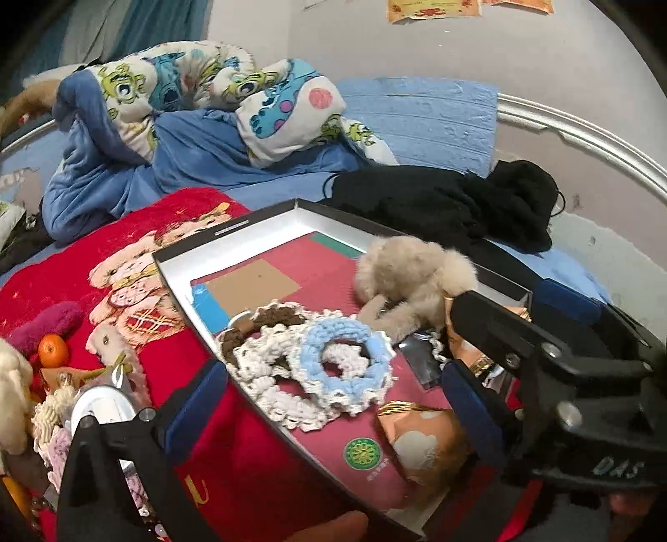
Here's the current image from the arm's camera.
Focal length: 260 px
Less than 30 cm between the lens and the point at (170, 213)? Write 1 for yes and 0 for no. 0
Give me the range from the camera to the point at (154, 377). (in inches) About 5.7 in.
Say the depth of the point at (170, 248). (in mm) The point at (170, 248) sits about 238 mm away.
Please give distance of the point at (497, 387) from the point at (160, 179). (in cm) About 79.1 cm apart.
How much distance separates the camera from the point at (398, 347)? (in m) That's 0.174 m.
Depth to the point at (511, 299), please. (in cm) The point at (511, 299) sits about 18.8 cm away.
